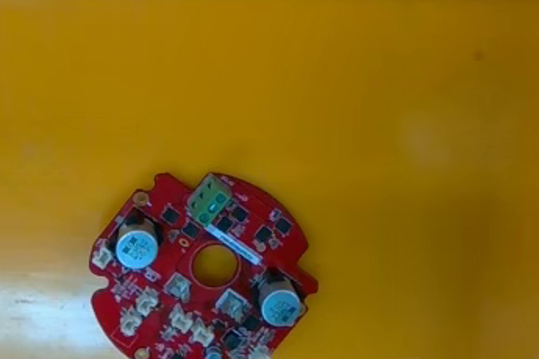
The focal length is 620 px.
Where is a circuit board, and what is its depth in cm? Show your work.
Pixel: (202, 295)
Edge pixels: (116, 215), (284, 339)
Size in pixels = sqrt((284 - 116)**2 + (339 - 215)**2) = 209 px
True size ~ 9.0 cm
Distance from the camera = focal length * true size / size in pixels = 620 * 9.0 / 209 = 26.7 cm
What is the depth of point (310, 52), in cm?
23.6
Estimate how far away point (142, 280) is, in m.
0.251
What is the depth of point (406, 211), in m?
0.258
